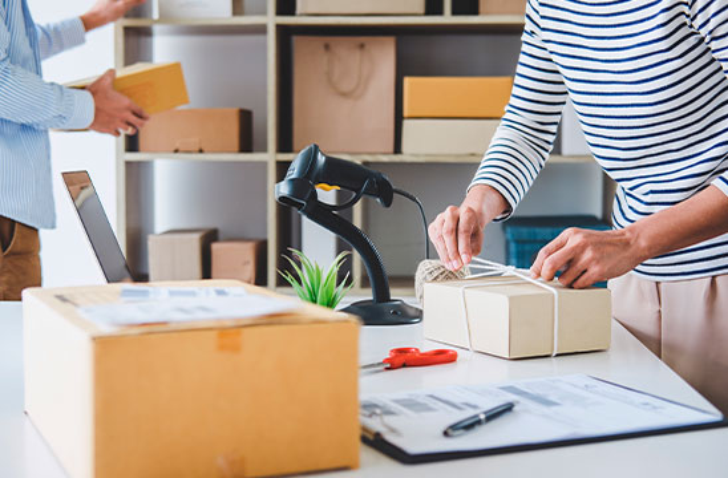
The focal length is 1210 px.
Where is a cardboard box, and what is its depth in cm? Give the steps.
Location: (517, 318)
Edge pixels: (424, 311), (610, 323)
Size in the image = sqrt((610 - 424)^2 + (323 - 311)^2) = 186 px
Real size: about 21.8 cm
Distance = focal length * real size / size in the image = 1210 * 21.8 / 186 = 141.8 cm
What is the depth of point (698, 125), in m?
1.537
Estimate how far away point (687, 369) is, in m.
1.560
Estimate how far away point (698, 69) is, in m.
1.511
